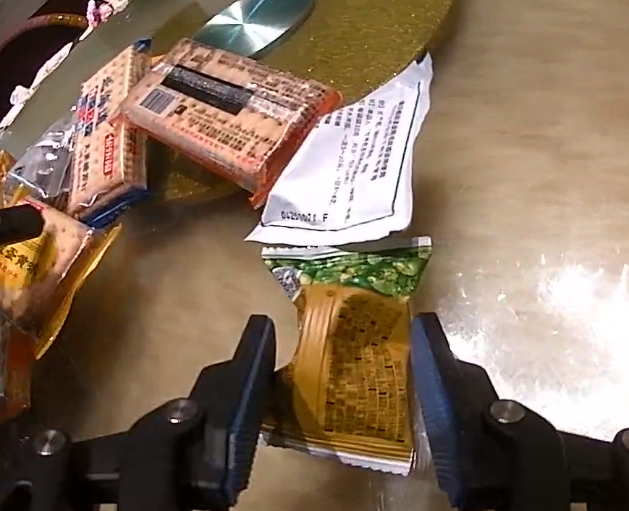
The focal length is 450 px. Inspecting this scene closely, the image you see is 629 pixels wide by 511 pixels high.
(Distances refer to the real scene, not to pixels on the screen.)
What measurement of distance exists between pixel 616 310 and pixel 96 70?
2.018 ft

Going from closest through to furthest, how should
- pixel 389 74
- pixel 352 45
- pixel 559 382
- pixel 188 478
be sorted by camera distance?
1. pixel 188 478
2. pixel 559 382
3. pixel 389 74
4. pixel 352 45

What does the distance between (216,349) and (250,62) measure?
0.14 meters

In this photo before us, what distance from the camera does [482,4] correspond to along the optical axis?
237 mm

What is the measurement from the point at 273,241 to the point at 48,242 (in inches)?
5.74

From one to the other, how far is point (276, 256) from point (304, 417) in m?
0.05

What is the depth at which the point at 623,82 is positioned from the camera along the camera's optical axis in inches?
6.54

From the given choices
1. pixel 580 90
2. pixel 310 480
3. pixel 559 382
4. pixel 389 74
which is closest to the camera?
pixel 559 382

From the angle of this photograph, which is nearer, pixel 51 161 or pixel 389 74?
pixel 389 74

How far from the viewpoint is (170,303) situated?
0.23 metres

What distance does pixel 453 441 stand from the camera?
0.07 metres

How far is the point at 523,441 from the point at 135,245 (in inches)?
10.09

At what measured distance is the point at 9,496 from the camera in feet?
0.18

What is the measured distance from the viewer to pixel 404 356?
0.390ft

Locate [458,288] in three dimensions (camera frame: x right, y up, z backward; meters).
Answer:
(0.055, -0.013, -0.164)

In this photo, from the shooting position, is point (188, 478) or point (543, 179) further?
point (543, 179)

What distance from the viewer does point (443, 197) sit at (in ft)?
0.61

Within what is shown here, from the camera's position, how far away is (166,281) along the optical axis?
0.791 ft

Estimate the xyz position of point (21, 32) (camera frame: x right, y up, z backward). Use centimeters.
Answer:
(-111.3, 79.2, -124.0)

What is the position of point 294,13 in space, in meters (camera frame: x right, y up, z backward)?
(-0.016, 0.172, -0.285)

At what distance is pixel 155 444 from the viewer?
0.07 meters

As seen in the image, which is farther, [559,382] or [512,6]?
[512,6]

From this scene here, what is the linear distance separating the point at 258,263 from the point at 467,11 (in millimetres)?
201
